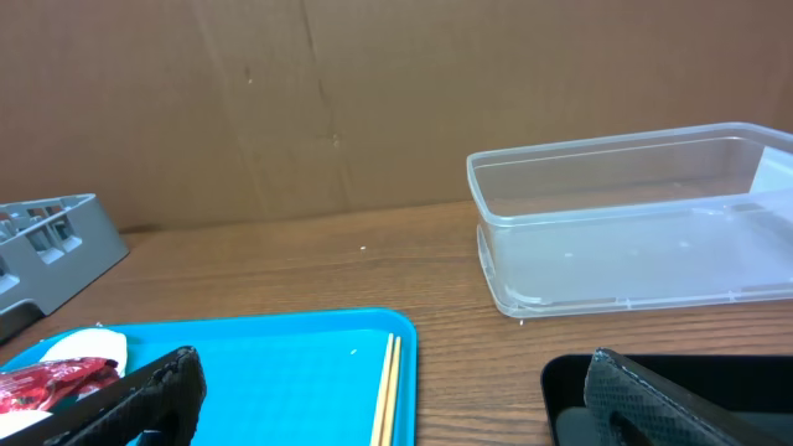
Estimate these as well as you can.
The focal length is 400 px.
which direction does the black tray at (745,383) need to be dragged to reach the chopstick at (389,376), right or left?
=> left
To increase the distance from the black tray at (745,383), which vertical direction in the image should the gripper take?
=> up
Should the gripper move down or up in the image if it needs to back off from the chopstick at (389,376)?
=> up
